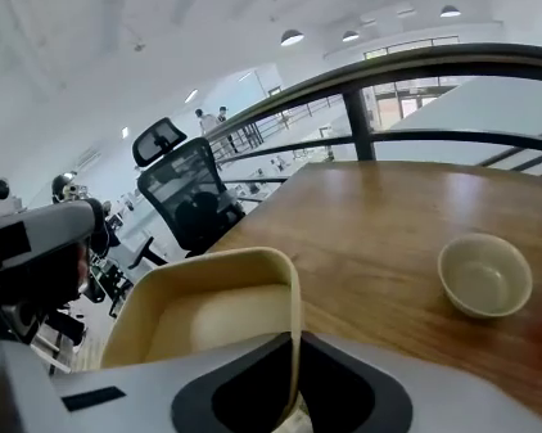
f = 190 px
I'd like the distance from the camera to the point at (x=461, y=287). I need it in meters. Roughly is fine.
0.17 m
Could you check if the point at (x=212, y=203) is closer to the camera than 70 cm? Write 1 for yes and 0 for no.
0
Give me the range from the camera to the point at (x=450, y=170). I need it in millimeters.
355 mm
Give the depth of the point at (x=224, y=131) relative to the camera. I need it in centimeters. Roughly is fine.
117 cm
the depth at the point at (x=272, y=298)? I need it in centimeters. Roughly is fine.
14 cm
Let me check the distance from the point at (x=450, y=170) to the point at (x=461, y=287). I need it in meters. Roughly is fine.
0.34 m
